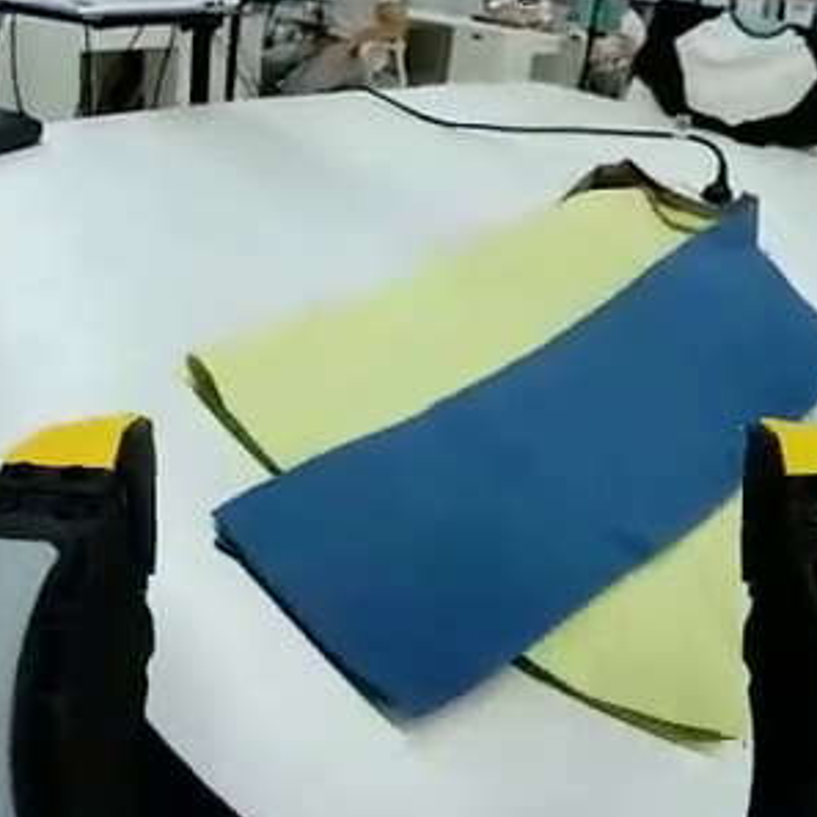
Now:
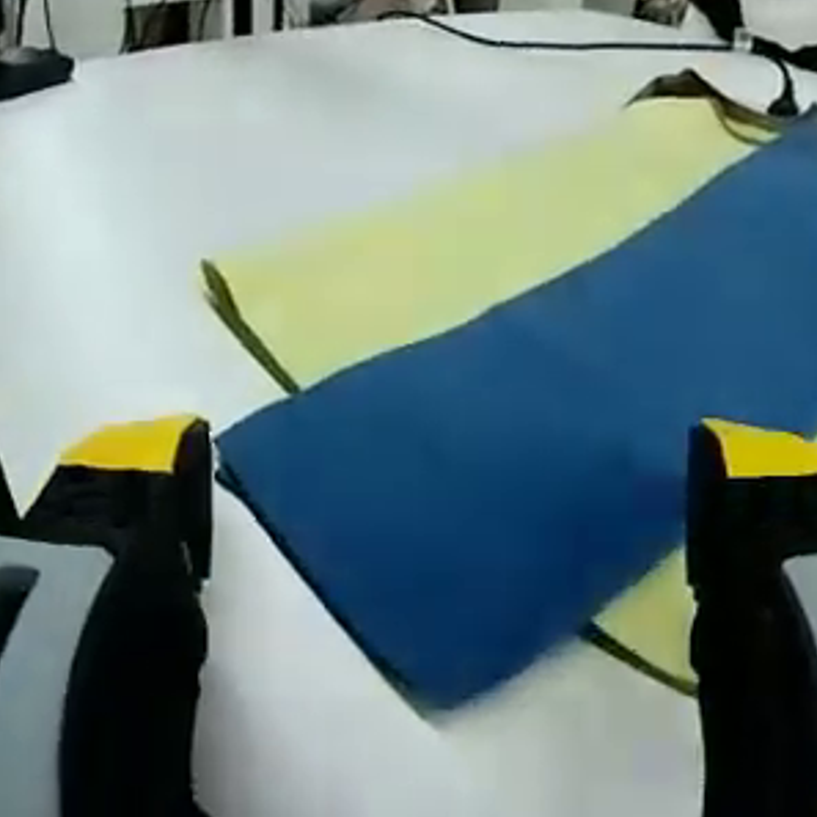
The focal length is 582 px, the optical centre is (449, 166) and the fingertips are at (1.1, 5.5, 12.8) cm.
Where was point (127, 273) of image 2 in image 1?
[116, 357]
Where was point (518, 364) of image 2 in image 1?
[470, 450]
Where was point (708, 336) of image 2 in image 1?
[633, 423]
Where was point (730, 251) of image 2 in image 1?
[656, 344]
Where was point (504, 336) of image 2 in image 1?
[457, 424]
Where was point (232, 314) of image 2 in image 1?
[217, 404]
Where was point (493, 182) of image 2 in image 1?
[444, 278]
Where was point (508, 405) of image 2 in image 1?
[461, 484]
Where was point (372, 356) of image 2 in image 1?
[344, 442]
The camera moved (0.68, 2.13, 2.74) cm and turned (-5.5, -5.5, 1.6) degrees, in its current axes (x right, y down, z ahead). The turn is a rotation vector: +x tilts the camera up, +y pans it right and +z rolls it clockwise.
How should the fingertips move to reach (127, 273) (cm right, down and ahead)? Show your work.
In image 1: (116, 357)
Lens distortion: too large to triangulate
Depth ~ 19.3 cm
Right of the camera ~ -12.2 cm
Down from the camera ~ 4.1 cm
Offset = (right, down, depth) - fingertips = (-12.2, 4.1, 19.3) - (1.1, 5.5, 12.8) = (-13.3, -1.4, 6.5) cm
Is that point where the fingertips would close? no
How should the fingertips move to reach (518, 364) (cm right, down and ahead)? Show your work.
In image 1: (470, 450)
Lens distortion: too large to triangulate
Depth ~ 16.4 cm
Right of the camera ~ 2.0 cm
Down from the camera ~ 5.9 cm
Offset = (right, down, depth) - fingertips = (2.0, 5.9, 16.4) - (1.1, 5.5, 12.8) = (0.9, 0.4, 3.6) cm
Is that point where the fingertips would close? no
